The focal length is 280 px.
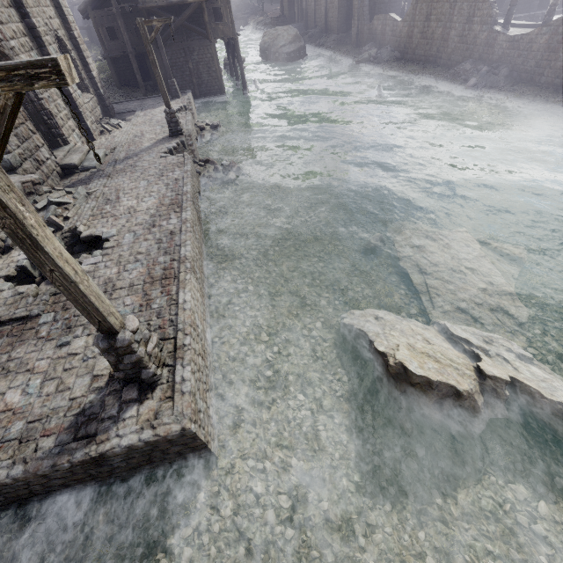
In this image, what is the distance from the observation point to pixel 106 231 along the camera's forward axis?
9.19 meters

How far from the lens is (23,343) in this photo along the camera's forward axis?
629 cm

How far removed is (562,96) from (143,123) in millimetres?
26793

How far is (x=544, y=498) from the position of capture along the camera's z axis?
5.21 metres

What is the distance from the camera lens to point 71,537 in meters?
4.91

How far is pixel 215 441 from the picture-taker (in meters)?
5.86

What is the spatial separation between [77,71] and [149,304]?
19485mm

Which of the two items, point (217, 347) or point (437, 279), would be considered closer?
point (217, 347)

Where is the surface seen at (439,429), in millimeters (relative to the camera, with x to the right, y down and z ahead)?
(3423, 3213, 6102)

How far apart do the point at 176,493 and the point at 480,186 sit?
53.6 ft

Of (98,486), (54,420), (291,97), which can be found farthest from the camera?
(291,97)

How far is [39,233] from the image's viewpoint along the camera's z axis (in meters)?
3.32

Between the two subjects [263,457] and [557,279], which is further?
[557,279]

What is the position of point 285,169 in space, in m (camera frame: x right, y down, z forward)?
(0.23, -6.39, 16.03)

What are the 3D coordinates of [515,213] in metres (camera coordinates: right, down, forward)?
(9.61, -2.80, 11.58)

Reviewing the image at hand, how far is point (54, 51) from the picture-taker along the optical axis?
1415cm

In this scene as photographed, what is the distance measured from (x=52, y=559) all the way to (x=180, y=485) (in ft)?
7.01

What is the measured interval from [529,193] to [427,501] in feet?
44.5

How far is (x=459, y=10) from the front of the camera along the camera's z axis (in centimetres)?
2322

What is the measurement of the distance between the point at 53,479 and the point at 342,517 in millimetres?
5027

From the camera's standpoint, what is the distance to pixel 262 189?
563 inches

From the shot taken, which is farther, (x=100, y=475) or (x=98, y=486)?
(x=98, y=486)

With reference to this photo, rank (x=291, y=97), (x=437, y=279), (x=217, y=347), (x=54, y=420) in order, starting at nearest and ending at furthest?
(x=54, y=420)
(x=217, y=347)
(x=437, y=279)
(x=291, y=97)
